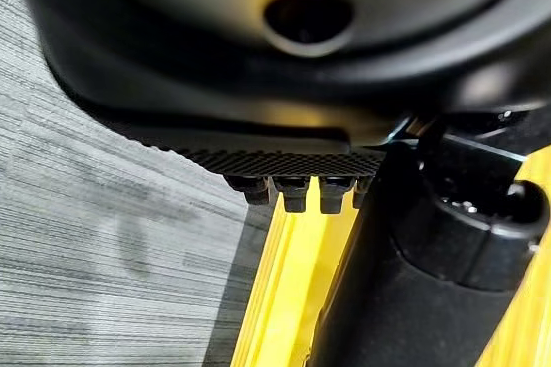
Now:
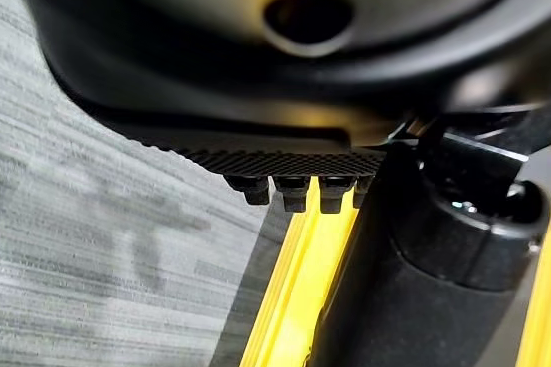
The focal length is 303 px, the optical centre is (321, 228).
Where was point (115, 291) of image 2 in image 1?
[107, 288]
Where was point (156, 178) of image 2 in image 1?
[138, 174]
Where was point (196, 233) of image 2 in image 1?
[182, 226]
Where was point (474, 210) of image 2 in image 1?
on the gripper
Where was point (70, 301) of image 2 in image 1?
[63, 301]
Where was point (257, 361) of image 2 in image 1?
[251, 345]
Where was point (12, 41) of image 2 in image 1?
out of view
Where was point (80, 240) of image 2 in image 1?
[67, 241]
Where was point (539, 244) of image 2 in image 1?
on the gripper
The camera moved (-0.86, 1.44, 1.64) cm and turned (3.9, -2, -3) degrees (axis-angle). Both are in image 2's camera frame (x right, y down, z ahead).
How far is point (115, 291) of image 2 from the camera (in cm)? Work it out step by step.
In image 1: (107, 288)
Lens distortion: small
Without the rotation = (107, 288) rotated by (-3.9, 2, 3) degrees = (116, 297)
Disparity in y = 297 − 291 = 6 px, too small to triangulate
Depth by eye ≈ 50.1 cm
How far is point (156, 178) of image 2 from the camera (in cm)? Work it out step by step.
In image 1: (138, 174)
Lens distortion: small
Without the rotation = (138, 174) rotated by (-3.9, 2, 3) degrees = (156, 187)
Disparity in y = 187 − 178 = 9 px, too small to triangulate
Depth by eye ≈ 52.8 cm
